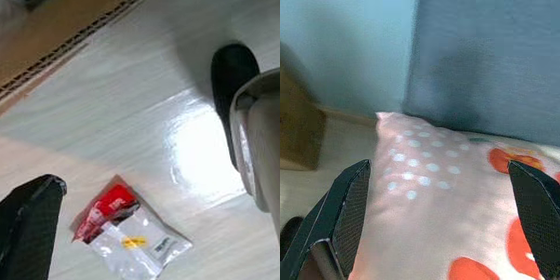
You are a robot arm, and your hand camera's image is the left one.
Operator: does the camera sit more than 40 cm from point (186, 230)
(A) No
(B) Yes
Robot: (B)
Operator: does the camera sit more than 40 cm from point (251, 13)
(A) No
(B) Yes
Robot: (B)
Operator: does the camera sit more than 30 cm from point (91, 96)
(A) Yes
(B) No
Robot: (A)
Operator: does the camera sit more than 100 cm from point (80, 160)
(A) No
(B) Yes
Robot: (A)
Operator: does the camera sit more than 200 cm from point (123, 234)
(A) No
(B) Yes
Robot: (A)
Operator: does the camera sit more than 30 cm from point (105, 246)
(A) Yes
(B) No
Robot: (A)
